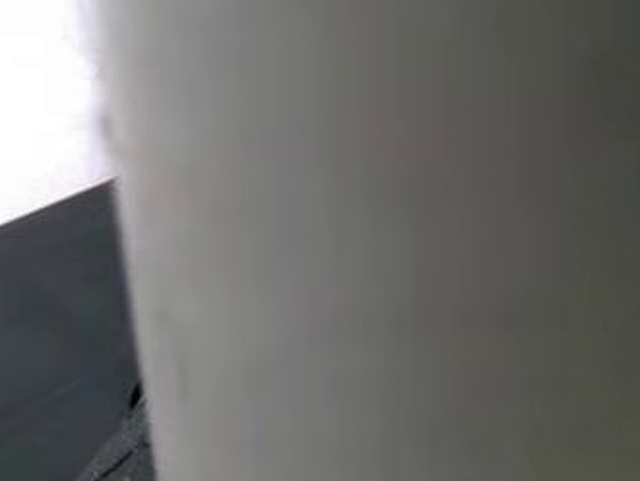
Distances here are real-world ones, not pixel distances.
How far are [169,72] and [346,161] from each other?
12 millimetres

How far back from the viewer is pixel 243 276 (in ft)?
0.156

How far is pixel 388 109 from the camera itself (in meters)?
0.040

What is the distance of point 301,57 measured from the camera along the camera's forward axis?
4.1 cm

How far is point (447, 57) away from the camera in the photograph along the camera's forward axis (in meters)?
0.039

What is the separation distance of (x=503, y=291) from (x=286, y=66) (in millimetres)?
17

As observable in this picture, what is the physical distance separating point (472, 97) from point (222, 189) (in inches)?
0.62

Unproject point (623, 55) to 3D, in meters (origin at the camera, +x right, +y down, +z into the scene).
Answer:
(0.015, -0.009, 0.037)

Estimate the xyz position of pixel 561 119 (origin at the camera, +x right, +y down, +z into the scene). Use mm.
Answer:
(12, -6, 39)

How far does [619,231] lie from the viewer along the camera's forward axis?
41 mm

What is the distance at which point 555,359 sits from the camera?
44mm

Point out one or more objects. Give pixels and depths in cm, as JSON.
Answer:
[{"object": "leg", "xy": [480, 256], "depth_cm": 4.2}]

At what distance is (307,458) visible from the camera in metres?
0.051

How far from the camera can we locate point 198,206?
0.157ft
